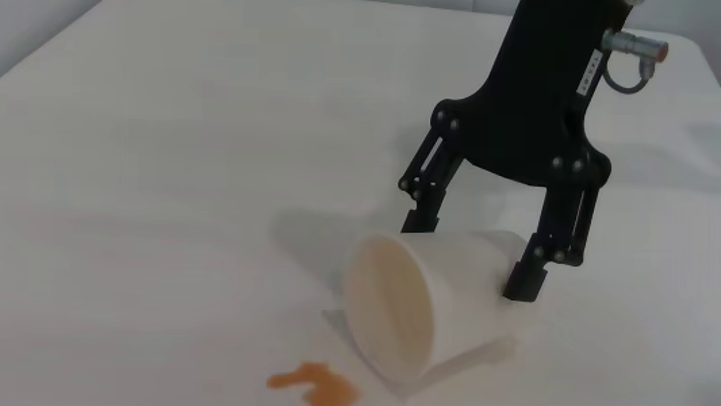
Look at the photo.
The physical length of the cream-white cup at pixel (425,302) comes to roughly 9.4cm.
